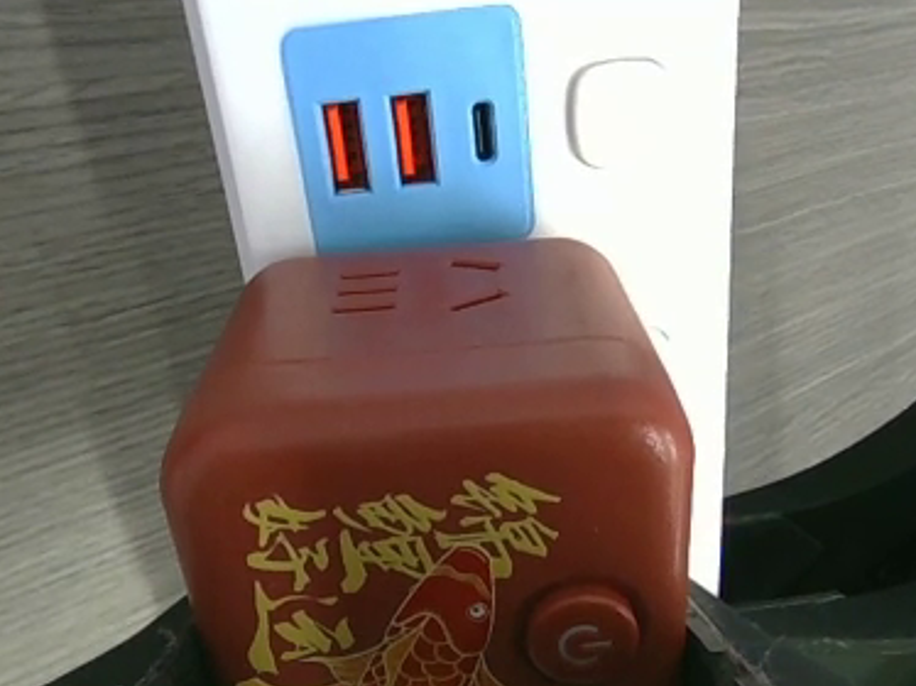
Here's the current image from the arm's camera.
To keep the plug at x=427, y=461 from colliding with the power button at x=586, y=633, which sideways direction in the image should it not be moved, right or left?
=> Right
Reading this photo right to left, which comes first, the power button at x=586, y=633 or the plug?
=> The power button
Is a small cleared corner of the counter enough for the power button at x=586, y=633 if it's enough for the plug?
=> Yes
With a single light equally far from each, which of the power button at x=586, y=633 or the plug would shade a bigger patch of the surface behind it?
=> The plug
